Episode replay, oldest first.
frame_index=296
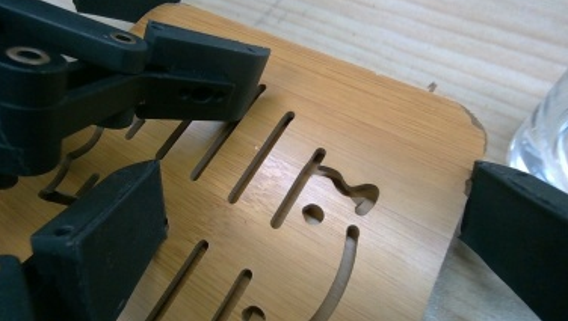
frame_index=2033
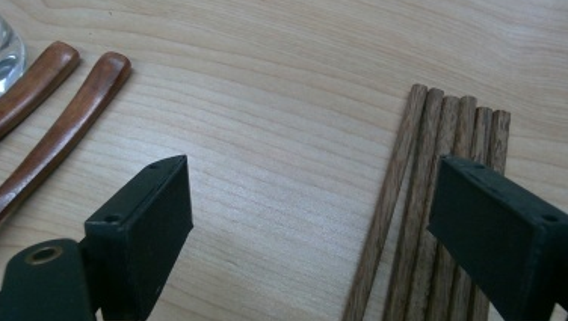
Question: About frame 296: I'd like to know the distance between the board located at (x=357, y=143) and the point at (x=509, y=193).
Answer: 1.4 inches

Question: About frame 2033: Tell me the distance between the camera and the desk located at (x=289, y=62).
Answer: 6.2 inches

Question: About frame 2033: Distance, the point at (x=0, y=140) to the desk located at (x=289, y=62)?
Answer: 5.3 inches

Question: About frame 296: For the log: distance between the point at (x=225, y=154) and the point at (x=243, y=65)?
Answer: 1.0 inches

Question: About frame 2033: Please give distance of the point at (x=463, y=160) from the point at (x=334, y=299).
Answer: 2.6 inches

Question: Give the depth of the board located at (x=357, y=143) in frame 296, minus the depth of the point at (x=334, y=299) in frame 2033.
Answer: -1.0 inches

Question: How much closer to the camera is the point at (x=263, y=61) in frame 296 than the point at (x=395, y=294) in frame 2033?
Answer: 0.9 inches

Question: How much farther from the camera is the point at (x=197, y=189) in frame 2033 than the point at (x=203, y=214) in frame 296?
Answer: 1.8 inches

